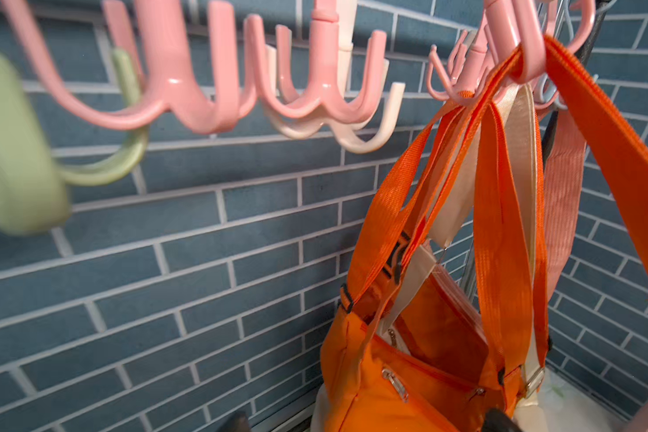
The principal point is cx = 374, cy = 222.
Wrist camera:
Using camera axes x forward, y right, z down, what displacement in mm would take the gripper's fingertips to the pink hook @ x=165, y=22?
(-6, -60, -113)
